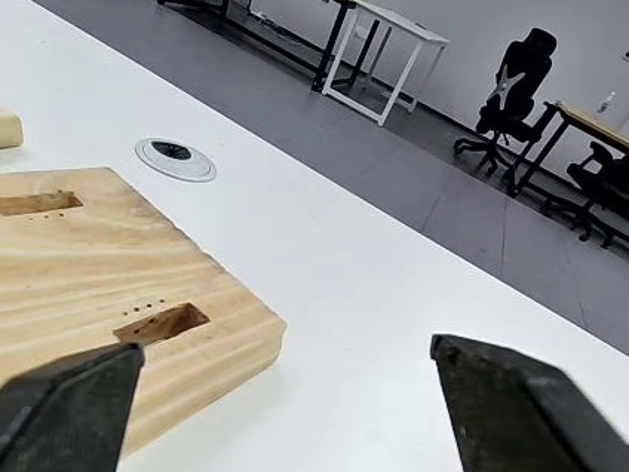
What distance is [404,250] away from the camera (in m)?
0.39

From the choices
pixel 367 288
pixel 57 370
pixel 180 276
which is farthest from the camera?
pixel 367 288

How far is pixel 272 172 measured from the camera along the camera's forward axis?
1.341 ft

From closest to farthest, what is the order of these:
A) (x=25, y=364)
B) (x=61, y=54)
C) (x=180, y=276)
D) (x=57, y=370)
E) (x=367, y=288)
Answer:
(x=57, y=370) < (x=25, y=364) < (x=180, y=276) < (x=367, y=288) < (x=61, y=54)

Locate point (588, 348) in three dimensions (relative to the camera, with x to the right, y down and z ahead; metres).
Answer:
(0.228, 0.094, 0.371)

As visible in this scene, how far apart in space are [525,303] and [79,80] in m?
0.43

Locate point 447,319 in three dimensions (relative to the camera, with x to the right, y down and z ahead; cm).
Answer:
(9.7, 6.1, 32.5)

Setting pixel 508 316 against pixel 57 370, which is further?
pixel 508 316

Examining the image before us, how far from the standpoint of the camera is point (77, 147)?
32.6cm

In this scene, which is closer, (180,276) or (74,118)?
(180,276)

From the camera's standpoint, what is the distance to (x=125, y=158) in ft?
1.11

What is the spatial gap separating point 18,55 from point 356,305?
36.3cm

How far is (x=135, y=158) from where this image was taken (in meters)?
0.34

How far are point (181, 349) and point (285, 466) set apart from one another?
0.216 ft

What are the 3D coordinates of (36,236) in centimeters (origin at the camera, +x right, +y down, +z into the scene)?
(-11.5, 0.1, 18.5)

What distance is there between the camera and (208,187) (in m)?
0.35

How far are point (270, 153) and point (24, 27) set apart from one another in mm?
265

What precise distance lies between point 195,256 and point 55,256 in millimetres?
58

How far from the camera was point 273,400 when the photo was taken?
202mm

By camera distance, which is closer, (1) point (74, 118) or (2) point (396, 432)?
(2) point (396, 432)

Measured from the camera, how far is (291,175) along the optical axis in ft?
1.37

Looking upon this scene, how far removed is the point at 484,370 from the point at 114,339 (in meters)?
0.13

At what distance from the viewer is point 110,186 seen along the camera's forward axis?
237 mm
